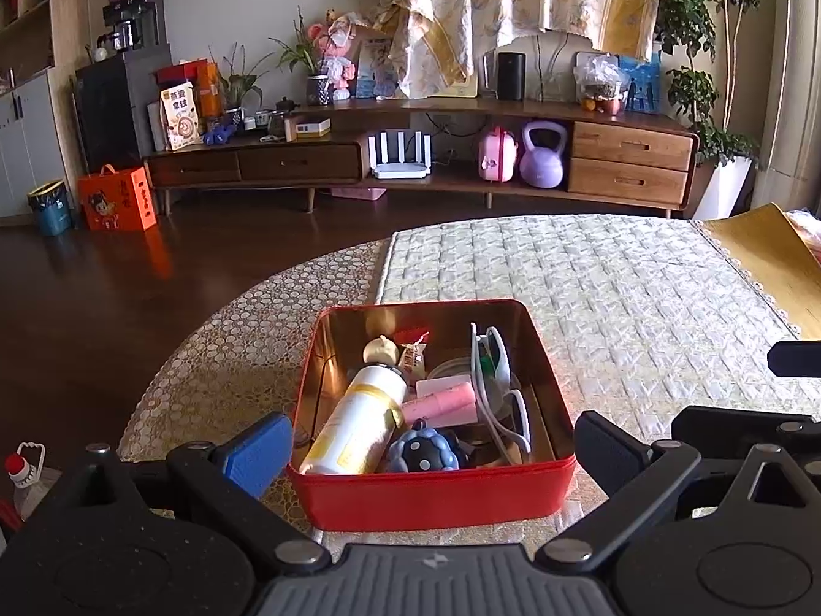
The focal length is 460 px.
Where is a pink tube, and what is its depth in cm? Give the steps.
Location: (433, 405)
Opposite edges: (403, 416), (473, 391)
Size in the image = √((473 - 403)² + (416 - 391)²) = 74 px
Real size ≈ 5.2 cm
Depth = focal length · real size / size in the image = 460 · 5.2 / 74 = 32.3 cm
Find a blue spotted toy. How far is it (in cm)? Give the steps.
Location: (420, 450)
Opposite edges: (390, 447), (449, 444)
Size in the image = √((449 - 390)² + (447 - 444)²) = 59 px
Real size ≈ 3.7 cm
Depth = focal length · real size / size in the image = 460 · 3.7 / 59 = 28.8 cm
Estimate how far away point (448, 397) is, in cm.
31.7
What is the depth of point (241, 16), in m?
1.748
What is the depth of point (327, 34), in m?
1.705
